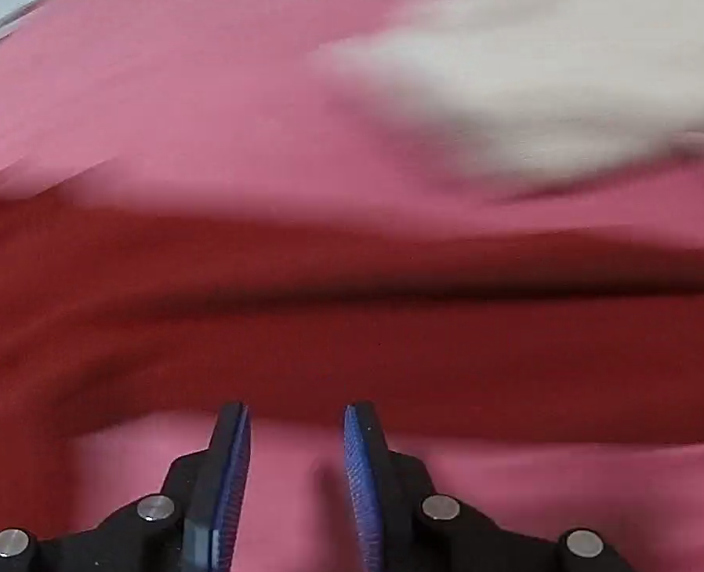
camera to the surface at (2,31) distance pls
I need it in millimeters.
1280 millimeters

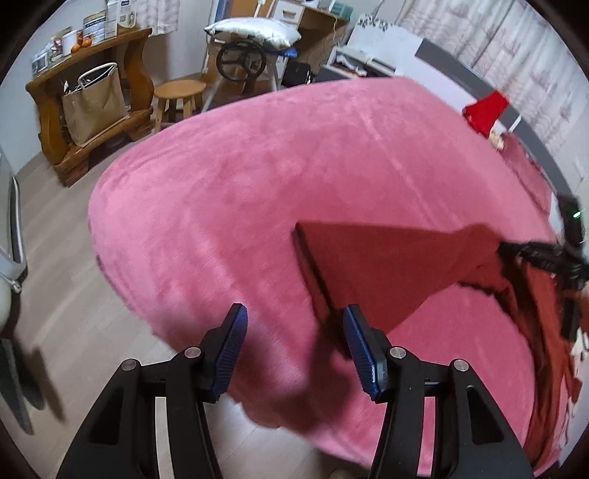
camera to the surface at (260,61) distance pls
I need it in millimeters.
621 millimeters

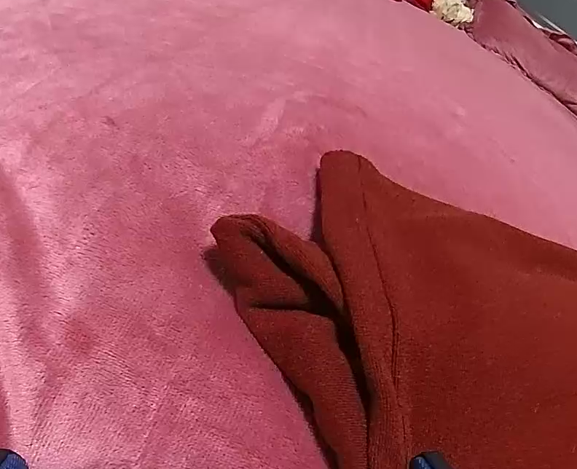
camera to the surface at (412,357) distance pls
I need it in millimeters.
122 millimeters

